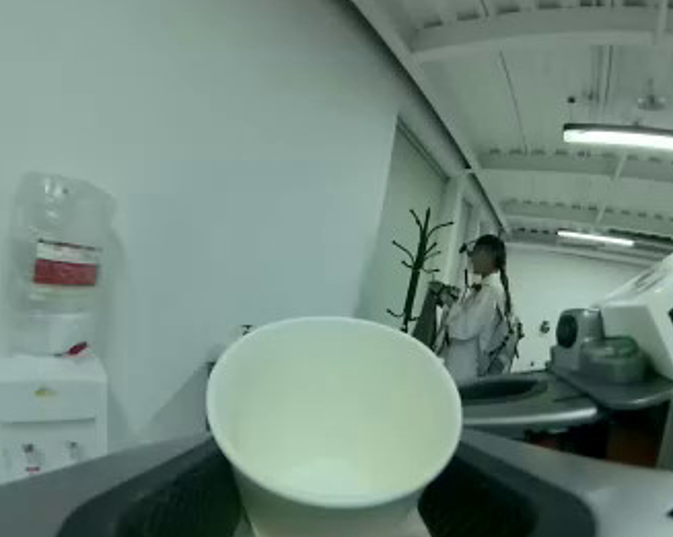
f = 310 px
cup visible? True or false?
True

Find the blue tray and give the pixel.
No blue tray in view, so I can't say.

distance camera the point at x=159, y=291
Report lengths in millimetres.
Depth: 1009 mm.

